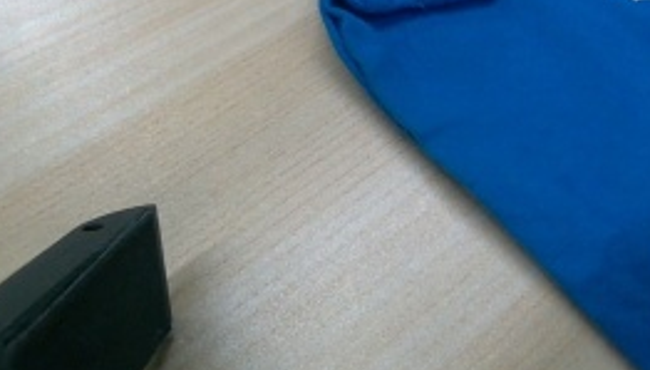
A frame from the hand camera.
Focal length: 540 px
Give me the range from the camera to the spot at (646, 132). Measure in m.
0.109

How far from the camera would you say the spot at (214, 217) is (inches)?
4.3

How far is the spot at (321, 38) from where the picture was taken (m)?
0.130

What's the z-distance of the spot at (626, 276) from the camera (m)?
0.096

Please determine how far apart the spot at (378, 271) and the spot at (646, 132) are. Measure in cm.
6.5

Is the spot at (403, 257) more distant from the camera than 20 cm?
No

